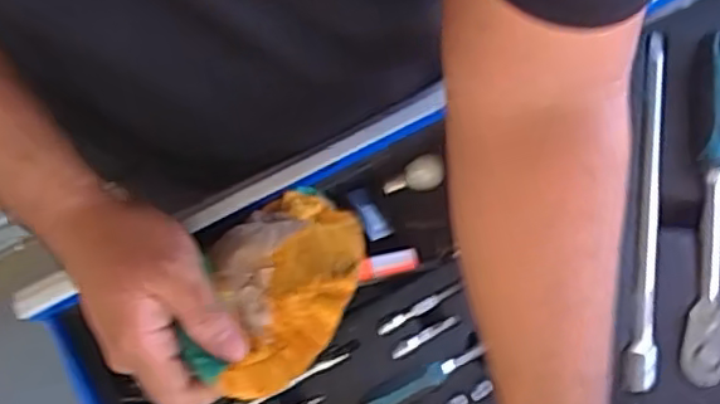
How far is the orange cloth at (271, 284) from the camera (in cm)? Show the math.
Opposite edges: (317, 193), (220, 397)
Real size ≈ 13.5 cm
Size in pixels = √((317 − 220)² + (397 − 193)²) = 226 px
Focal length ≈ 760 px
Depth = focal length × real size / size in pixels = 760 × 13.5 / 226 = 45.4 cm
